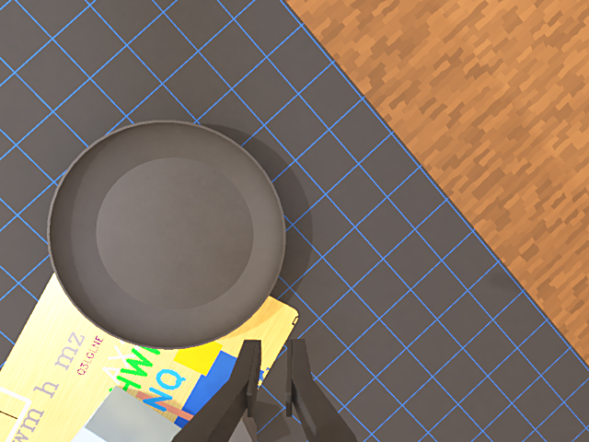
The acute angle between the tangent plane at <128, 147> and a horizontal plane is 32°.
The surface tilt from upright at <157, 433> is 0°.
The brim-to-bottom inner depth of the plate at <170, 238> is 1 inch.
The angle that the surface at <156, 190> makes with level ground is 0°.
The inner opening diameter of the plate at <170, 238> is 8 inches.
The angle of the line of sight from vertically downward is 7°.
